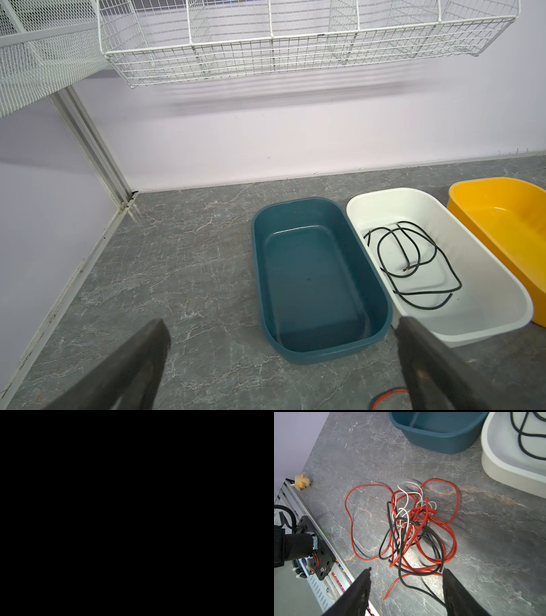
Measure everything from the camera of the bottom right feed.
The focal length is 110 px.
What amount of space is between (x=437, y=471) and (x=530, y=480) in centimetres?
13.1

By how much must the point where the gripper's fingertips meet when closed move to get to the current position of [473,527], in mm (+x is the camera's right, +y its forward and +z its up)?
(107, 96, 27)

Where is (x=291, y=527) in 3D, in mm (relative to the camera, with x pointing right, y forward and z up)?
(-360, 334, -37)

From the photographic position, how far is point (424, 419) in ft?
0.79

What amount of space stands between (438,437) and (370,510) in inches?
7.88

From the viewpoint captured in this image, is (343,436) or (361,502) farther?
(343,436)

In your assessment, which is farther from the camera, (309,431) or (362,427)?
(309,431)

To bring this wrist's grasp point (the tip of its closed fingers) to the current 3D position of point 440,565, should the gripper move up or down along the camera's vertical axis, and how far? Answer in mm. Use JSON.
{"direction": "down", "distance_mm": 23}

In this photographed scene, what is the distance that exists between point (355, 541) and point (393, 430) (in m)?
0.27

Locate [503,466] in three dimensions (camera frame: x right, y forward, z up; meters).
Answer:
(0.104, 0.129, 0.050)

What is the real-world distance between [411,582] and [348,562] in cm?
16.5

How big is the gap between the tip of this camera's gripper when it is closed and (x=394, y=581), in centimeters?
13.6

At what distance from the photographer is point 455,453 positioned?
8.43 inches

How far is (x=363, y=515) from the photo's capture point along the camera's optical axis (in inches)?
10.97

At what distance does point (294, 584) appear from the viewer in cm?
34.5

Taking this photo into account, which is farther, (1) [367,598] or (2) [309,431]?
(2) [309,431]

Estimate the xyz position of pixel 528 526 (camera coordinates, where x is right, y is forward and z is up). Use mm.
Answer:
(167, 168, -16)

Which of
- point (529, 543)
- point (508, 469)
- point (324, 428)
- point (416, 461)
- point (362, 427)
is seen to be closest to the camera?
point (508, 469)

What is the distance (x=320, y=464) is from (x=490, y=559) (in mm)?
517

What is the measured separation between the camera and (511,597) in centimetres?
16.8

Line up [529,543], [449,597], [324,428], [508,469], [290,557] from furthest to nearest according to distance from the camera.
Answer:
1. [324,428]
2. [290,557]
3. [529,543]
4. [508,469]
5. [449,597]

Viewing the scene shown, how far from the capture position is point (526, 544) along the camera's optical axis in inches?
6.58

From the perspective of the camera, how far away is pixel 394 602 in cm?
22.9

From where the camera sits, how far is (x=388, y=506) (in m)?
0.23

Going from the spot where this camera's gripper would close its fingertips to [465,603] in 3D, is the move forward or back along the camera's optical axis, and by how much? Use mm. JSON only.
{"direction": "back", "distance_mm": 32}

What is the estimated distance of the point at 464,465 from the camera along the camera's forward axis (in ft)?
0.68

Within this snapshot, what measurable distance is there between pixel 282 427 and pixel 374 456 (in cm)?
36.9
